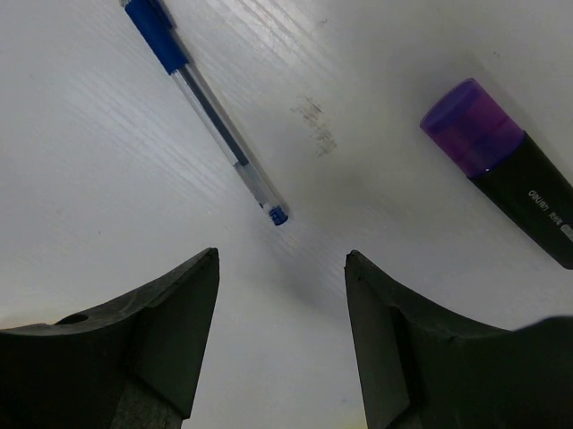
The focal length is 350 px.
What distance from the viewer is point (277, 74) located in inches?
5.90

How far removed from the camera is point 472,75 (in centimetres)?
14.1

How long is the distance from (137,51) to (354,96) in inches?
3.79

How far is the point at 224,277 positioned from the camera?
0.20 m

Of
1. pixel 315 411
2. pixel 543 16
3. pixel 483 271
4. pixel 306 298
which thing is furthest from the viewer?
pixel 315 411

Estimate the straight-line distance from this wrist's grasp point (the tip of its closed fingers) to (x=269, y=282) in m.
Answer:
0.06

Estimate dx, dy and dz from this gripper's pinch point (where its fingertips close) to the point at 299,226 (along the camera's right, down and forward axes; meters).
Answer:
(0.008, -0.012, 0.033)

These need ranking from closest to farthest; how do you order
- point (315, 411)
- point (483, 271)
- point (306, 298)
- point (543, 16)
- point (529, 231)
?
1. point (543, 16)
2. point (529, 231)
3. point (483, 271)
4. point (306, 298)
5. point (315, 411)

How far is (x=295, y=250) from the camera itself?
0.19 m

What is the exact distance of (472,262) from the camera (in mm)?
180

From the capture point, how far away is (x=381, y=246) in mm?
182

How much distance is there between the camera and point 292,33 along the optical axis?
0.14 metres

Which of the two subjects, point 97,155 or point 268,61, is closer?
point 268,61

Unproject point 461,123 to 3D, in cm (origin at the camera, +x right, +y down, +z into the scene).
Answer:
(6.6, -3.5, 13.8)

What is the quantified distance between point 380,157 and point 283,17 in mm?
72

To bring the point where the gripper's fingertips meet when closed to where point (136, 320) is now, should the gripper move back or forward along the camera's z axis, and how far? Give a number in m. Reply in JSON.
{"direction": "back", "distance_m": 0.073}

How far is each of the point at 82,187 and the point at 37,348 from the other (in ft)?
0.54

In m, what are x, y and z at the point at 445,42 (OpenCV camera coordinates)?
(0.060, -0.067, 0.137)

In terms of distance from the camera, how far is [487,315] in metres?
0.19

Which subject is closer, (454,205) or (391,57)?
(391,57)

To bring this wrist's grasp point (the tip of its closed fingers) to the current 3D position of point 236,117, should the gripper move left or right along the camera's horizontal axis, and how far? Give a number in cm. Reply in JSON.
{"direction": "left", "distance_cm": 2.0}

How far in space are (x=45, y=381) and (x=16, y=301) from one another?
23.6 cm

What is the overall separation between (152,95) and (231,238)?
80mm

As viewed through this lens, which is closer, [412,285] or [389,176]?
[389,176]

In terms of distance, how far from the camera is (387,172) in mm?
164

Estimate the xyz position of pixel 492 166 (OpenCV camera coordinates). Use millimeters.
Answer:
(81, -18, 142)

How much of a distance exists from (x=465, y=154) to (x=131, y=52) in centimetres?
14.9
